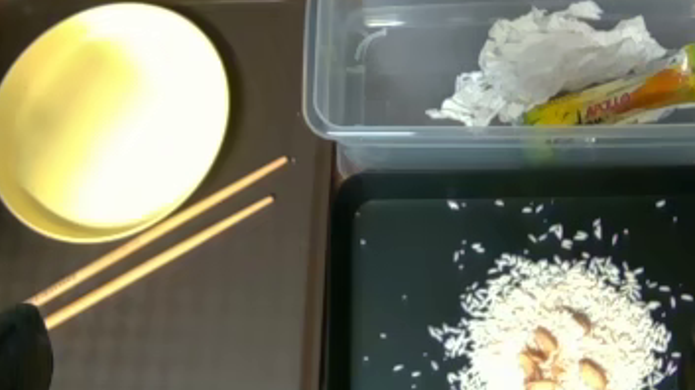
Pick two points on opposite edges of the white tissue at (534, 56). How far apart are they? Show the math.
Actual size: about 6.1 cm
Edge pixels: (518, 18), (552, 96)
Size in pixels = sqrt((552 - 518)^2 + (96 - 18)^2) = 85 px
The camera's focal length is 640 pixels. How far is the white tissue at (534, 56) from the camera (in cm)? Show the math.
Distance = focal length * actual size / size in pixels = 640 * 6.1 / 85 = 45.9 cm
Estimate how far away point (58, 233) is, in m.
0.445
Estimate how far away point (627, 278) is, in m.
0.406
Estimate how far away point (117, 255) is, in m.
0.447
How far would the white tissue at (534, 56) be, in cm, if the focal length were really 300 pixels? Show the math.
Distance = focal length * actual size / size in pixels = 300 * 6.1 / 85 = 21.5 cm
